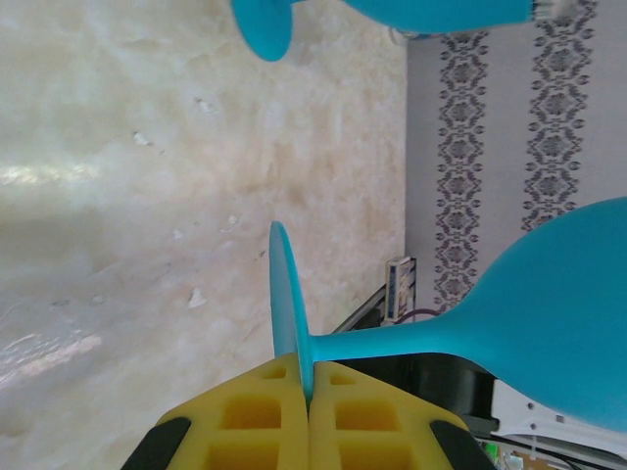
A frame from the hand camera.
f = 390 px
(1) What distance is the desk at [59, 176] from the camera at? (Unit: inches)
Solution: It's 6.3 inches away.
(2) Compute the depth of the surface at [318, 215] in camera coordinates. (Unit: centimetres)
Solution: 36.7 centimetres.
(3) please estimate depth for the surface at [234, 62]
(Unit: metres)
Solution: 0.249 metres, roughly.
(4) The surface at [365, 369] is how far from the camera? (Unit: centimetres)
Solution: 40.3 centimetres from the camera.
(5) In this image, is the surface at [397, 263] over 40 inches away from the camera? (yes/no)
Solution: no
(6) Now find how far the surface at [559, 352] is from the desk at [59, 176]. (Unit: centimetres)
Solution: 19.2 centimetres
